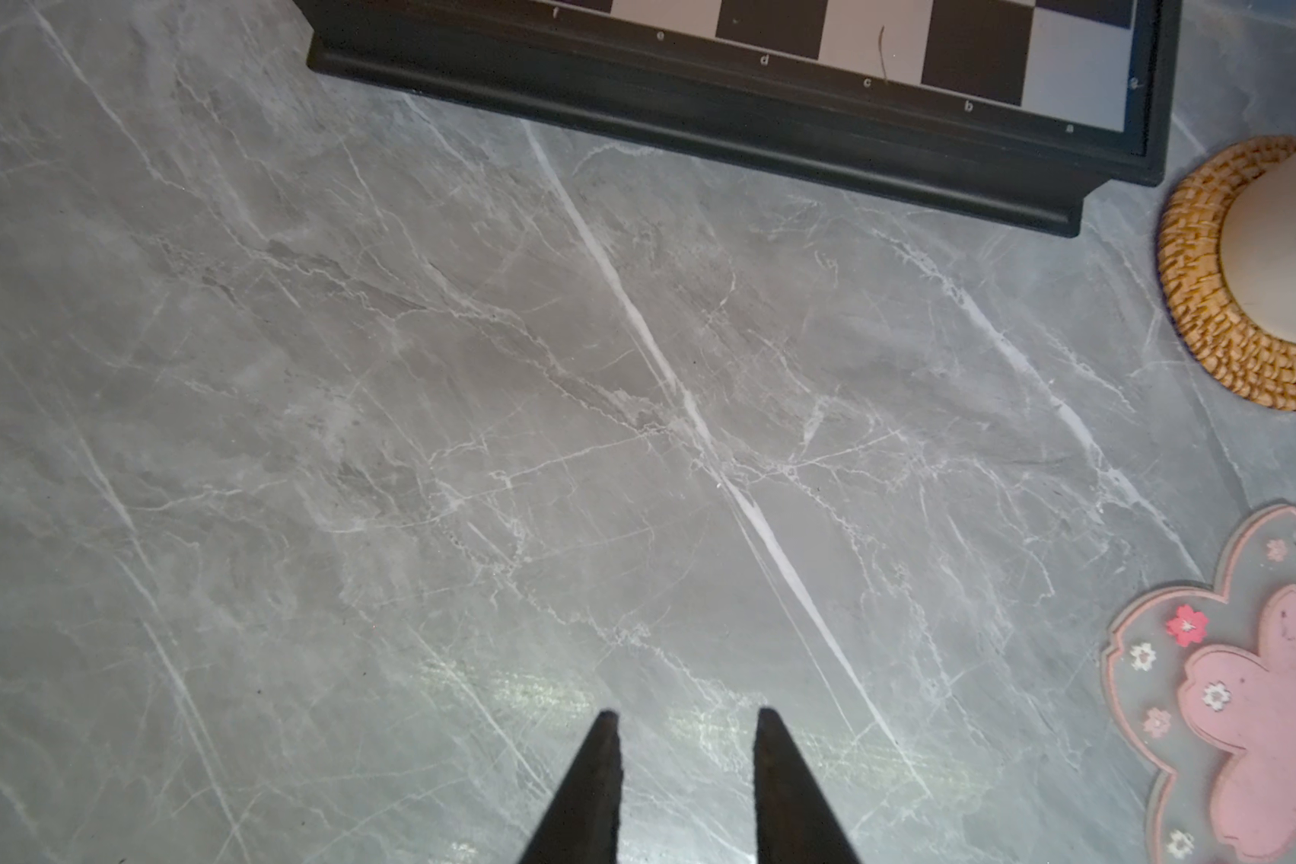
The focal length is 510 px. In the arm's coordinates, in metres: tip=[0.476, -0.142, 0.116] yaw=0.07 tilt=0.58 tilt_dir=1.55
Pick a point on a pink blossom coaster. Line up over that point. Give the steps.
Pink blossom coaster: pixel (1272, 677)
Where the gripper would land: (668, 624)
Offset right in the image ≈ 0.234 m
Offset up in the image ≈ -0.022 m
Image right, in the arm's axes = (cos(yaw), sin(yaw)) = (cos(0.07), sin(0.07)) = (0.998, 0.070)
Image up, in the arm's axes = (-sin(yaw), cos(yaw)) = (-0.070, 0.998)
Move = offset right × image right + offset up × image up = 0.234 × (0.998, 0.070) + (-0.022) × (-0.070, 0.998) = (0.235, -0.006) m
Target = tip + move = (0.476, -0.142) + (0.235, -0.006) = (0.711, -0.148) m
Length of the move = √(0.235² + (-0.006)²) = 0.235 m
Already lined up (within 0.02 m)? 0.235 ≥ 0.02, so no
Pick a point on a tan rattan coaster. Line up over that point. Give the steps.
Tan rattan coaster: pixel (1287, 375)
Where the gripper would land: (668, 624)
Offset right in the image ≈ 0.248 m
Offset up in the image ≈ 0.088 m
Image right, in the arm's axes = (cos(yaw), sin(yaw)) = (cos(0.07), sin(0.07)) = (0.998, 0.070)
Image up, in the arm's axes = (-sin(yaw), cos(yaw)) = (-0.070, 0.998)
Move = offset right × image right + offset up × image up = 0.248 × (0.998, 0.070) + 0.088 × (-0.070, 0.998) = (0.241, 0.105) m
Target = tip + move = (0.476, -0.142) + (0.241, 0.105) = (0.717, -0.037) m
Length of the move = √(0.241² + 0.105²) = 0.263 m
Already lined up (within 0.02 m)? 0.263 ≥ 0.02, so no
